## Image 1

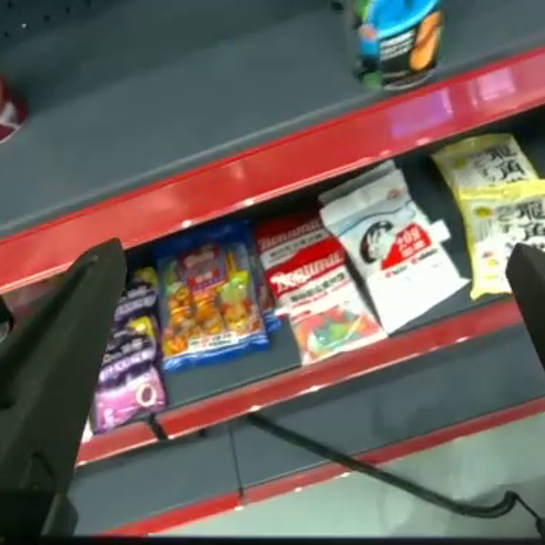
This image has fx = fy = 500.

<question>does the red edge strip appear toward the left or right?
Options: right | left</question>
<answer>right</answer>
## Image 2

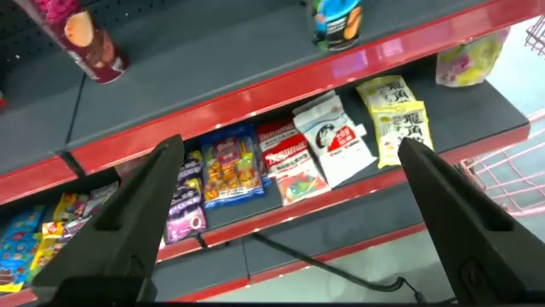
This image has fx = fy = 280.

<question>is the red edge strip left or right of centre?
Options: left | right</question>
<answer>right</answer>
